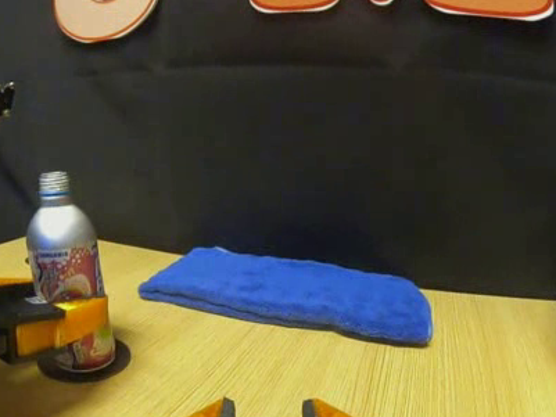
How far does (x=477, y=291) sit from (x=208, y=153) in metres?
0.445

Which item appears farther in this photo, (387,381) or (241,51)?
(241,51)

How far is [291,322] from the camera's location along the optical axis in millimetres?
488

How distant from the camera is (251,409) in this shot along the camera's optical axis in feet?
1.108

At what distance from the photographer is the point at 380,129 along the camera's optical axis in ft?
1.753

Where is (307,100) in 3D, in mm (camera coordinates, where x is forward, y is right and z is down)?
(559, 38, -159)

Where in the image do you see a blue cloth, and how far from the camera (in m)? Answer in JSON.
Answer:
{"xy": [284, 291], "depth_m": 0.531}

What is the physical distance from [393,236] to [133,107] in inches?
17.87

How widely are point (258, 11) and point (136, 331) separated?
0.482 meters

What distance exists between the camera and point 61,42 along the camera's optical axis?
2.235ft

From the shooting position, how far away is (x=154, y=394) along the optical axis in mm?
353

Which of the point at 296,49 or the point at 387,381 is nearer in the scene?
the point at 387,381

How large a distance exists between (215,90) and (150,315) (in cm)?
35.6

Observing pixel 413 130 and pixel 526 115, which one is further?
pixel 413 130

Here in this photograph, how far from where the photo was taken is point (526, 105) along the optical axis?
44.9 centimetres

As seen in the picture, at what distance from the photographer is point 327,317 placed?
1.566 ft

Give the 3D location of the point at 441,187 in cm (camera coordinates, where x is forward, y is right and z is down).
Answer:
(52.8, 20.5, -3.0)

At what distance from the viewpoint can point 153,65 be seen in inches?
24.70

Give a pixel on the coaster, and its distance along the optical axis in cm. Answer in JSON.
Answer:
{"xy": [117, 363], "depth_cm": 39.4}
